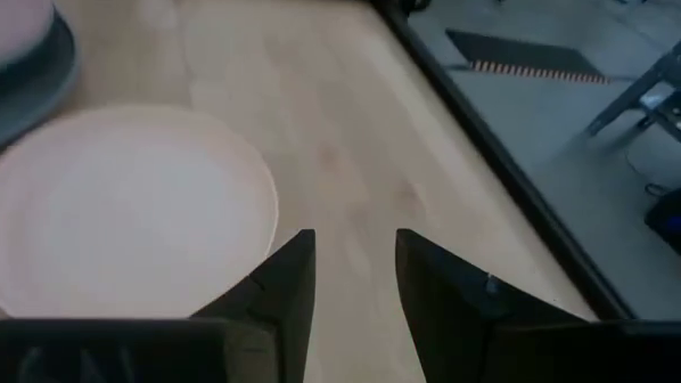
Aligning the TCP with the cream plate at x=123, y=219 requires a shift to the left.
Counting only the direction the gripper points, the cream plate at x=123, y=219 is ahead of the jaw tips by 118 millimetres.
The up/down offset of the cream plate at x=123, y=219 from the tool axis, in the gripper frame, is 53 millimetres down.
